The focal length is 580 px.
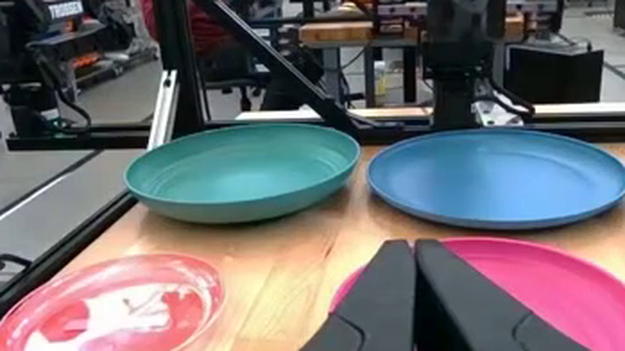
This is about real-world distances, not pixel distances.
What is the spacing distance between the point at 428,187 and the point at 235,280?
0.761 feet

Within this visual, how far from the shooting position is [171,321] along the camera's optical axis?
1.399 ft

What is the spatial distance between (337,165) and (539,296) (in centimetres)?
29.0

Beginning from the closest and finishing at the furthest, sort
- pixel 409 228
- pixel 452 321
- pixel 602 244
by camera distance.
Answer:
pixel 452 321 → pixel 602 244 → pixel 409 228

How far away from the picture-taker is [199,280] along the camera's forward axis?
1.557 ft

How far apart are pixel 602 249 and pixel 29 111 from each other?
75.1 cm

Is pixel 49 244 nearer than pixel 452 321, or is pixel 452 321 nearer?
pixel 452 321

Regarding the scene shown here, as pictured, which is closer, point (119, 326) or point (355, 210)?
point (119, 326)

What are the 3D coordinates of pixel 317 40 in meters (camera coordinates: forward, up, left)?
(1.716, 0.393, -0.019)

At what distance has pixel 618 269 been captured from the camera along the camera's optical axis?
17.09 inches

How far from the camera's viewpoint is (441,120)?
729mm

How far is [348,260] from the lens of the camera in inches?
19.16

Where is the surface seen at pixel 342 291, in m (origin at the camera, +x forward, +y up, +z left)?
(0.435, -0.086, -0.023)

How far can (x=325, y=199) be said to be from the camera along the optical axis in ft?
1.993

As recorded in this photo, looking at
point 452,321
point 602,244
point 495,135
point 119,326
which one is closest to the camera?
point 452,321

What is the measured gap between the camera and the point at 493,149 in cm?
67.2

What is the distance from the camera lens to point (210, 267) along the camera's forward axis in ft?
1.597

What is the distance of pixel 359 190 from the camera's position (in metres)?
0.621

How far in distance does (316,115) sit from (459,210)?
31.3cm

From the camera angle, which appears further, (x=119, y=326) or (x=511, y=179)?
(x=511, y=179)

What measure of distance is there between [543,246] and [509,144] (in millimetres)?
246

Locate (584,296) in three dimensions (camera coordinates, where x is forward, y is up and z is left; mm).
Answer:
(399, -85, -192)

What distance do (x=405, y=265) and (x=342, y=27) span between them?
163.2 centimetres
